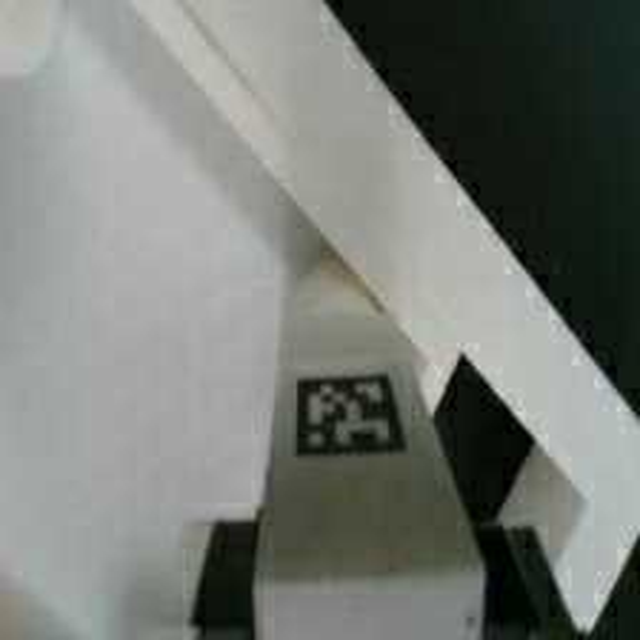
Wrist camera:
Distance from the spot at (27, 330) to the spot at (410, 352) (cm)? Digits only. 12.2
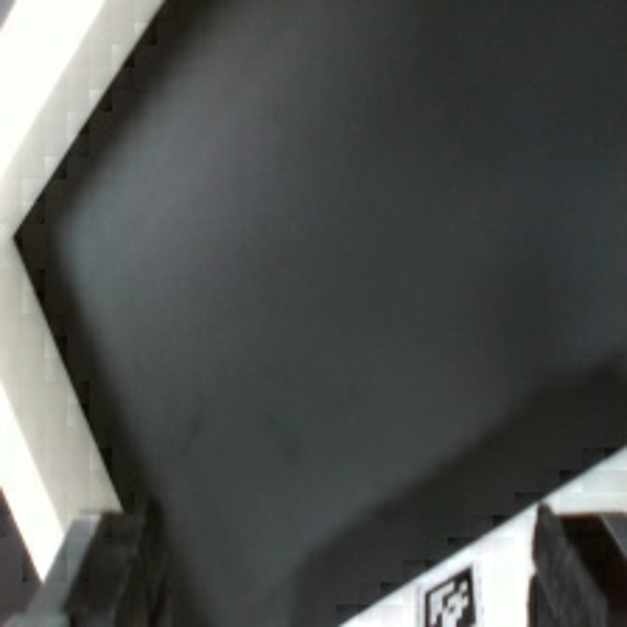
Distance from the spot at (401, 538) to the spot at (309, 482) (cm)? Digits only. 4.1
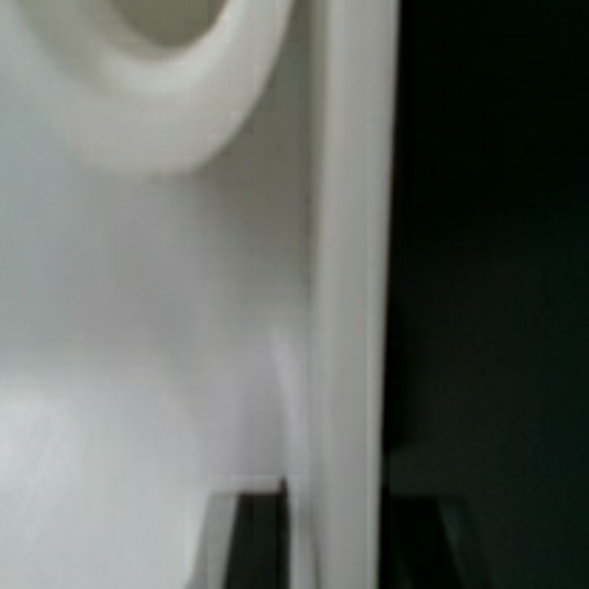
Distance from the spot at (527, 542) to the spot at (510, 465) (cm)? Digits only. 1.4
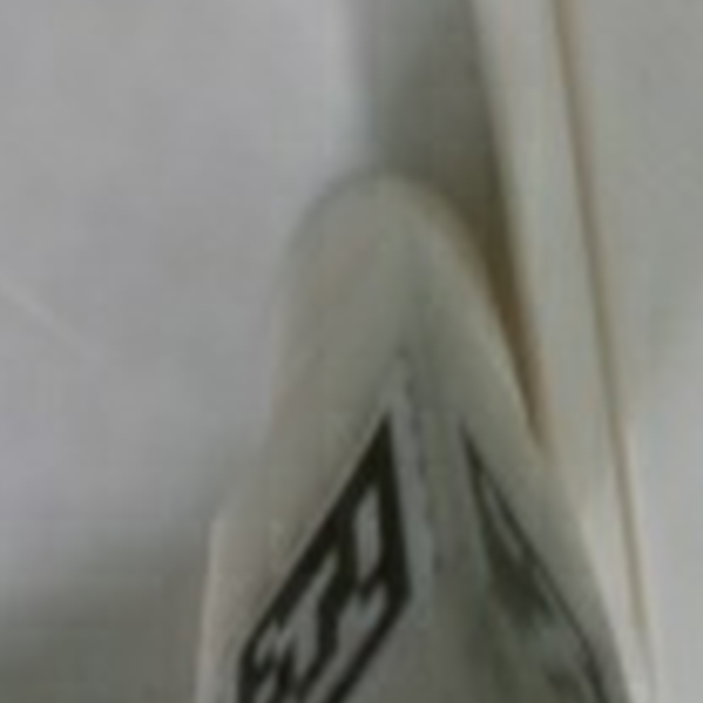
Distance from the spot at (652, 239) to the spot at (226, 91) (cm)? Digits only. 5.5
